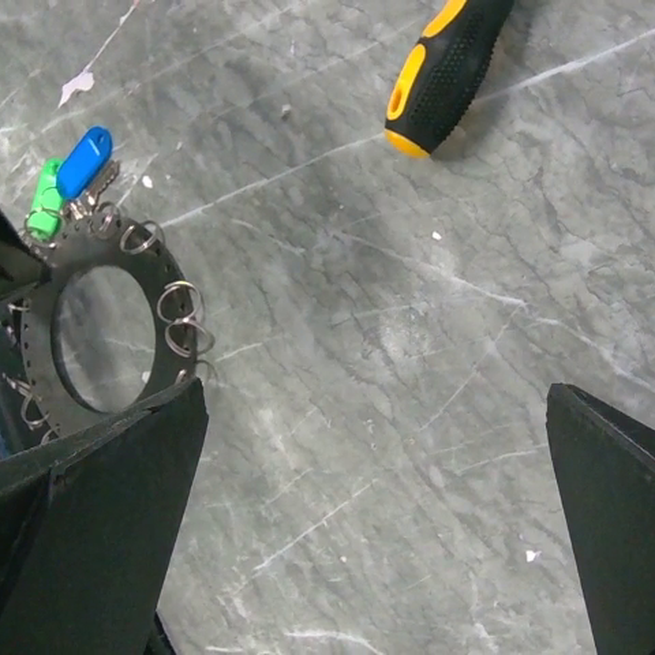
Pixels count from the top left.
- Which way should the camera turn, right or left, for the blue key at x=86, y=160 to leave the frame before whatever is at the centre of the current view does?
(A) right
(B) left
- A
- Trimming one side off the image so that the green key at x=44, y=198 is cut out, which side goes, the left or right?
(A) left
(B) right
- A
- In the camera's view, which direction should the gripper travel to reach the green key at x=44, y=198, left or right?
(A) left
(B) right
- A
